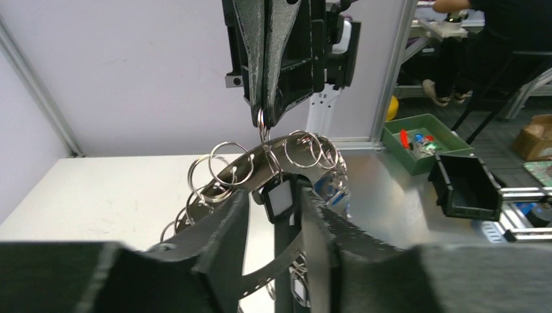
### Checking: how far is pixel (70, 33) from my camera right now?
Seen from the camera, pixel (70, 33) lies at a depth of 28.0 inches.

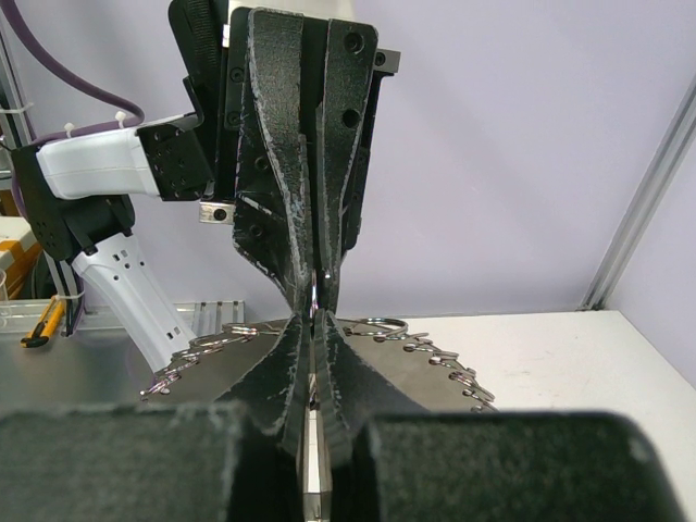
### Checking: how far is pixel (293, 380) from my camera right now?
Seen from the camera, pixel (293, 380) lies at a depth of 3.5 inches.

